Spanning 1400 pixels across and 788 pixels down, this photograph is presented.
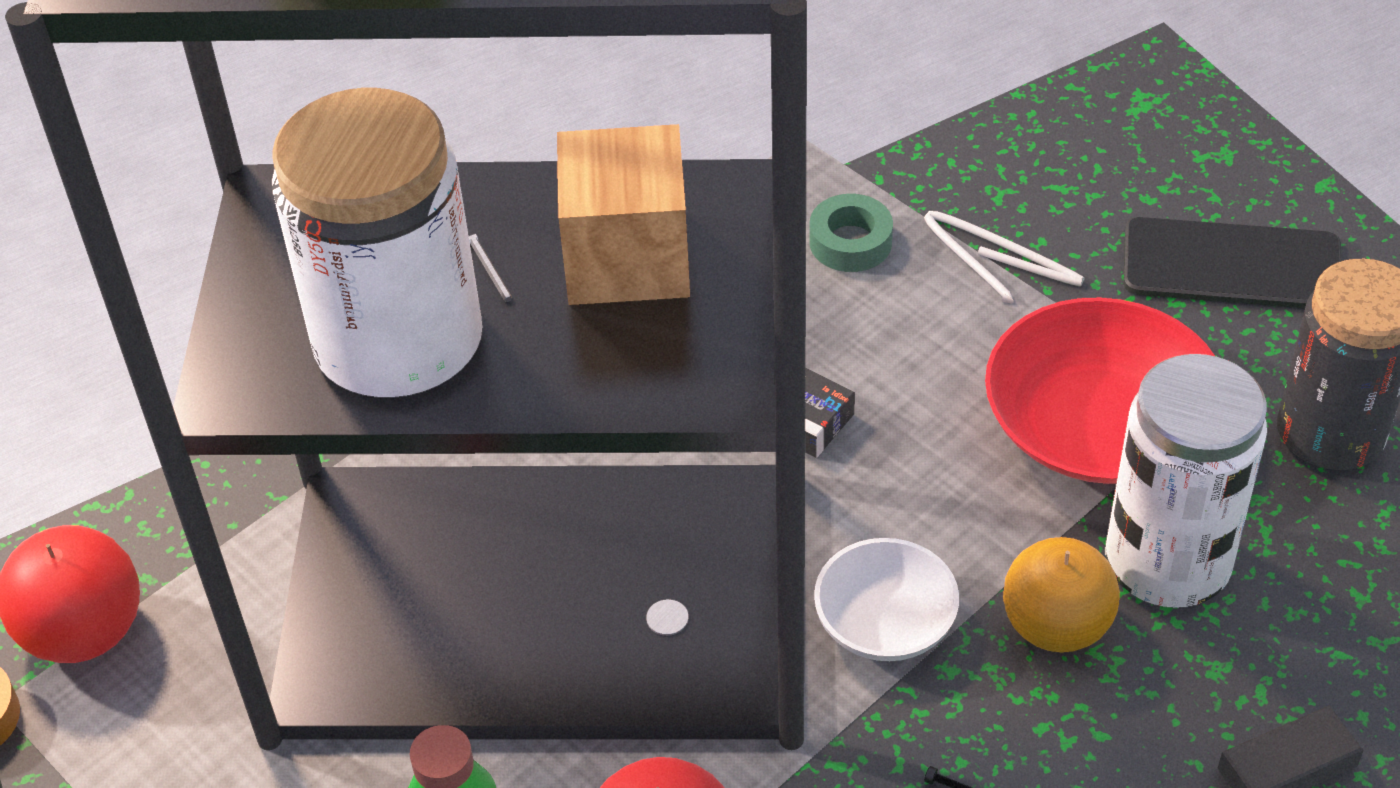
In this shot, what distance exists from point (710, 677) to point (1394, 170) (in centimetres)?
175.1

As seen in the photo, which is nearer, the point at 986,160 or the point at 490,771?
the point at 490,771

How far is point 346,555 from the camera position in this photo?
52.11 inches

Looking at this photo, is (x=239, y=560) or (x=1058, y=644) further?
(x=239, y=560)

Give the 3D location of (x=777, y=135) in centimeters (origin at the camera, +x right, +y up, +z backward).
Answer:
(3.1, 10.5, -89.1)

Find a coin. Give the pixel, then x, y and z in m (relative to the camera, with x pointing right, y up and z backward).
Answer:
(667,617), at (-0.019, -0.130, -1.284)

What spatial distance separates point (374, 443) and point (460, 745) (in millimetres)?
156

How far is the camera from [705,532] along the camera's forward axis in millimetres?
1326

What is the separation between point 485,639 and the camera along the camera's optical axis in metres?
1.28

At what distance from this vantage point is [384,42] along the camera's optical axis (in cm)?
294.6

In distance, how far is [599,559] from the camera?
131.5cm

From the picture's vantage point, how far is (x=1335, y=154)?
2.74m

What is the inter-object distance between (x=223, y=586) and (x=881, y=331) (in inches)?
19.71

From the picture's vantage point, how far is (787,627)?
115.1 centimetres

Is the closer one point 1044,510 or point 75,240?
point 1044,510

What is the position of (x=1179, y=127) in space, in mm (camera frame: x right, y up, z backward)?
(342, 190, -1568)

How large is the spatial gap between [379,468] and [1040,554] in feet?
1.35

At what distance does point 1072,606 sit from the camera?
1237 millimetres

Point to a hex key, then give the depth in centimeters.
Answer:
(490, 268), 111.2 centimeters
